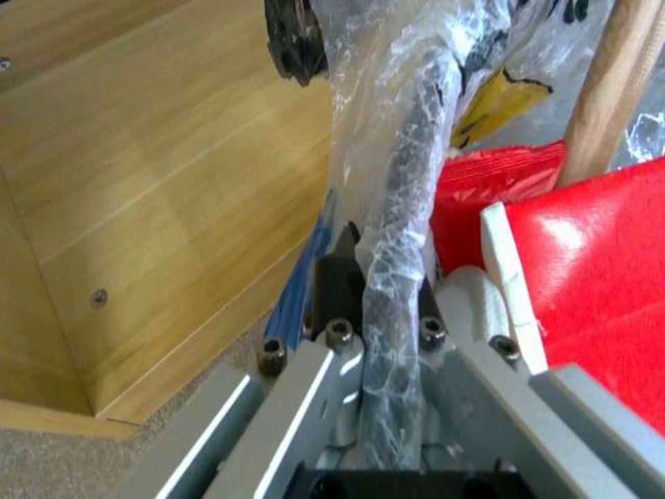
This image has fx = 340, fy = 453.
### Please compare pixel (293,195) and pixel (206,414) and say which is nearer to the camera.
pixel (206,414)

### Who is nearer to the camera, pixel (54,26) or pixel (185,459)?
pixel (185,459)

### please estimate depth for pixel (559,276)
Report lengths in cm. Digits only.
14.3

### How far is pixel (291,154) from where the picture was taken (cm)? Digits only.
36.2

### Looking at this photo, what's the depth of pixel (33,29) (cm)? Digits only.
37.8

### what is distance between pixel (291,154) and pixel (33,29)
Report lengths in cm. Digits only.
31.3

### How far is it from pixel (54,26) over to pixel (185,459) (cm)? Digits only.
48.2

